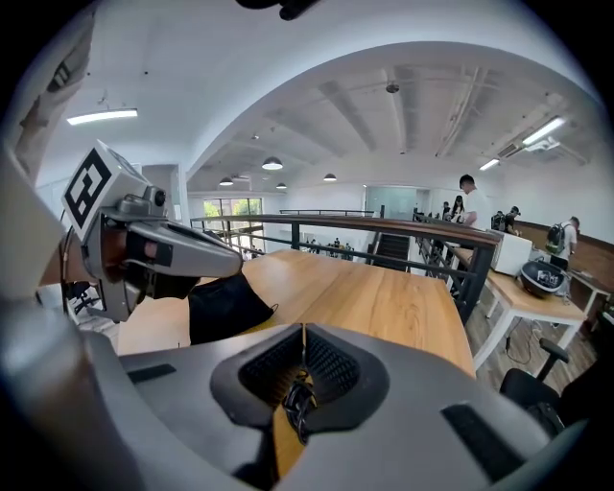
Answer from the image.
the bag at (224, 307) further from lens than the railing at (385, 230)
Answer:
Nope
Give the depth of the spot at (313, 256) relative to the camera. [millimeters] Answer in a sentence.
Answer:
The range from the camera to the spot at (313, 256) is 863 mm.
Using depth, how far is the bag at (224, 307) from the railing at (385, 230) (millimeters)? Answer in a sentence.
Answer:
The segment joining the bag at (224, 307) and the railing at (385, 230) has a length of 821 mm.
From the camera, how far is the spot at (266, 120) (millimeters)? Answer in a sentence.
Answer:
The spot at (266, 120) lies at roughly 2837 mm from the camera.
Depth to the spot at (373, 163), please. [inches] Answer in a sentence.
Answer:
Looking through the camera, the spot at (373, 163) is about 188.8 in away.
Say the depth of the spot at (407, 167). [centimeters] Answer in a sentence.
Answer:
From the viewpoint of this photo, the spot at (407, 167) is 426.0 cm away.
